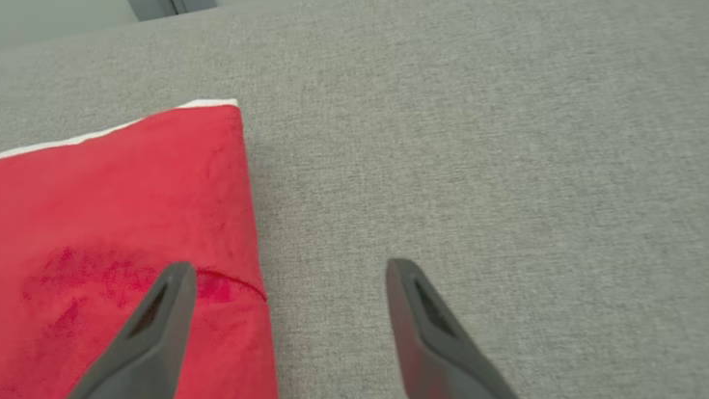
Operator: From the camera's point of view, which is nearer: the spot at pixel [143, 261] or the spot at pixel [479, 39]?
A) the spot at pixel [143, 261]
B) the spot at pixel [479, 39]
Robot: A) the spot at pixel [143, 261]
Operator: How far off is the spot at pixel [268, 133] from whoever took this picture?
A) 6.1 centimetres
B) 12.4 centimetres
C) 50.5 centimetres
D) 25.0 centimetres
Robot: D) 25.0 centimetres
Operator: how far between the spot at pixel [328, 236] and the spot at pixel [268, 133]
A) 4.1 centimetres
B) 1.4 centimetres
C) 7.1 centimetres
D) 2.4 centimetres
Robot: C) 7.1 centimetres
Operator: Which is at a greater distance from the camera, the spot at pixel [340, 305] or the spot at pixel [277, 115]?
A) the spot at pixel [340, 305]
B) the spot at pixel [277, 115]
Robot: B) the spot at pixel [277, 115]
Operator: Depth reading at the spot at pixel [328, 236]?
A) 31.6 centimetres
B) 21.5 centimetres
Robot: B) 21.5 centimetres
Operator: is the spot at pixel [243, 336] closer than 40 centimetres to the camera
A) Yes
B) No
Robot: A) Yes
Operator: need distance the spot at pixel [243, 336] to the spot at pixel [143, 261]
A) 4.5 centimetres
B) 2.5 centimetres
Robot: A) 4.5 centimetres
